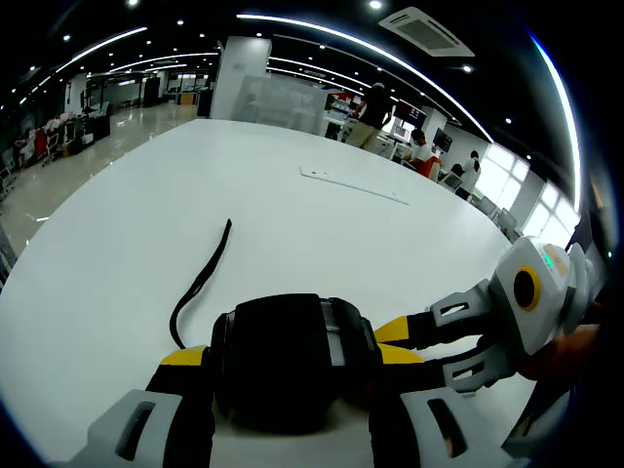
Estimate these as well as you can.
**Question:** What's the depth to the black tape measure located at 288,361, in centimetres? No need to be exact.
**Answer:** 7 centimetres

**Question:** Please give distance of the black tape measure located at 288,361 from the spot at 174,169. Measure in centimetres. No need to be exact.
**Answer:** 39 centimetres

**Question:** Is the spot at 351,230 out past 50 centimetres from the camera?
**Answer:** nope

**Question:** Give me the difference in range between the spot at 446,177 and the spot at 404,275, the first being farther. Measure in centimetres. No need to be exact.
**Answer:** 266 centimetres

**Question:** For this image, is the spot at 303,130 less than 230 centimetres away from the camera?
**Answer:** yep

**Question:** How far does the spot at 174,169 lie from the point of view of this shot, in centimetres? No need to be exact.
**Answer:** 31 centimetres

